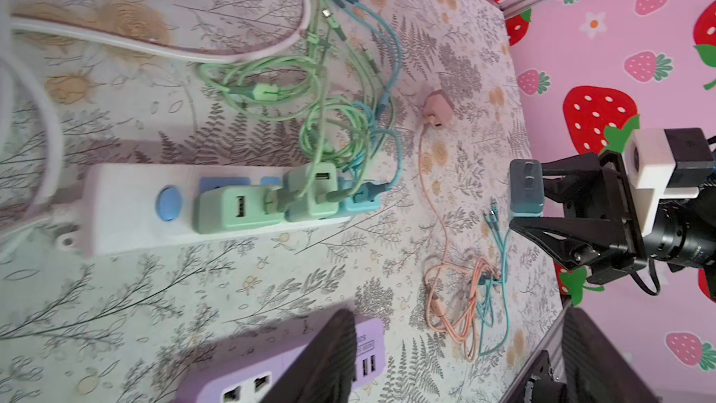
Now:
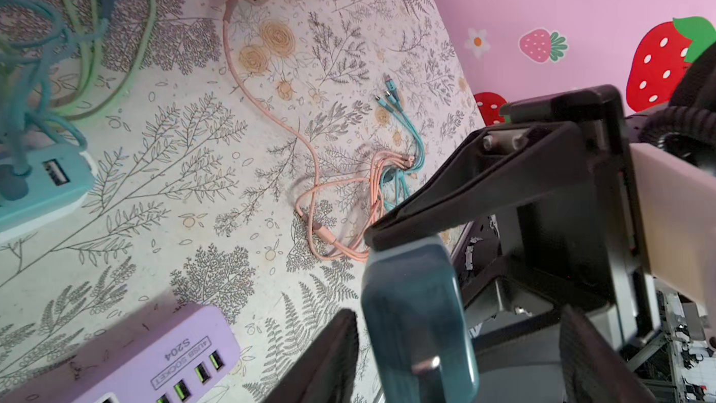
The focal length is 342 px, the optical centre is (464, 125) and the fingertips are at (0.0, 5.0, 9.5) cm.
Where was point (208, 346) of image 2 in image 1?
[372, 348]
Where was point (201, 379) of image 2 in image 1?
[363, 371]
